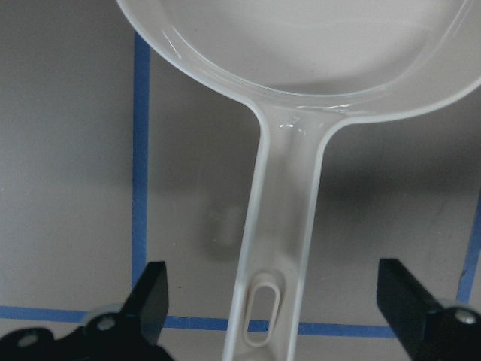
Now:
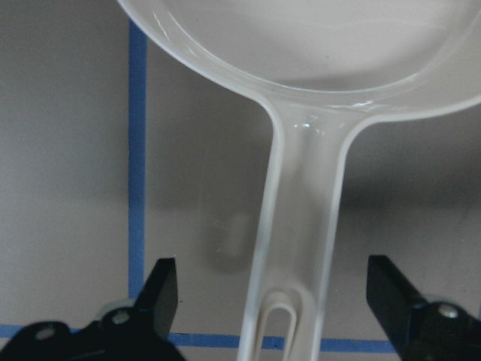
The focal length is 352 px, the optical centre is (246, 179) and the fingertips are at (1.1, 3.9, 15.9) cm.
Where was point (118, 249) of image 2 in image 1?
[122, 238]
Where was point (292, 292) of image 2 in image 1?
[277, 273]
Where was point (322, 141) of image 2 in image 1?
[304, 139]
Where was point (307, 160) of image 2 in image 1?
[290, 157]
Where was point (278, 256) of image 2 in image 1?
[264, 242]
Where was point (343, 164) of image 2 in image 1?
[321, 160]
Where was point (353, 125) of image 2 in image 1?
[330, 126]
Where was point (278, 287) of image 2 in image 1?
[264, 269]
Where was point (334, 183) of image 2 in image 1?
[313, 177]
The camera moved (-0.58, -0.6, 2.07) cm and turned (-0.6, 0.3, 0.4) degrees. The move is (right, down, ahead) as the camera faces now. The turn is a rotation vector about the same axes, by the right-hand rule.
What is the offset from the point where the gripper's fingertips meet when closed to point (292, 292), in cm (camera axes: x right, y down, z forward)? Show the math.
Match in image 1: (277, 273)
Lens distortion: small
With the camera's turn undone = (277, 273) rotated by (0.6, -0.3, -0.4) degrees = (276, 269)
Disparity in y = 269 - 292 = -23 px
Pixels from centre = 269 - 179 = 90 px
Depth = (focal length · move down - pixels from centre · move ahead) / disparity = (352 · (-0.6) - 90 · 2.07) / (-23) = (-211.2 - 186.3) / (-23) = -397.5 / (-23) = 17.3 cm
Right of the camera = (x - centre x) · depth / focal length = (292 - 246) · 17.3 / 352 = 2.3 cm
Down from the camera = (y - centre y) · depth / focal length = (292 - 179) · 17.3 / 352 = 5.6 cm
From the fingertips = (right, down, depth) - fingertips = (2.3, 5.6, 17.3) - (1.1, 3.9, 15.9) = (1.2, 1.7, 1.4) cm
Between the fingers? no
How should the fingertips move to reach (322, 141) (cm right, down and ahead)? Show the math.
Match in image 1: (304, 139)
Lens distortion: small
With the camera's turn undone = (304, 139) rotated by (0.6, -0.3, -0.4) degrees = (302, 135)
Disparity in x = 302 - 322 = -20 px
Pixels from centre = 302 - 246 = 56 px
Depth = (focal length · move right - pixels from centre · move ahead) / disparity = (352 · (-0.58) - 56 · 2.07) / (-20) = (-204.16 - 115.92) / (-20) = -320.08 / (-20) = 16.0 cm
Right of the camera = (x - centre x) · depth / focal length = (322 - 246) · 16.0 / 352 = 3.5 cm
Down from the camera = (y - centre y) · depth / focal length = (141 - 179) · 16.0 / 352 = -1.7 cm
From the fingertips = (right, down, depth) - fingertips = (3.5, -1.7, 16.0) - (1.1, 3.9, 15.9) = (2.4, -5.6, 0.1) cm
Between the fingers? no
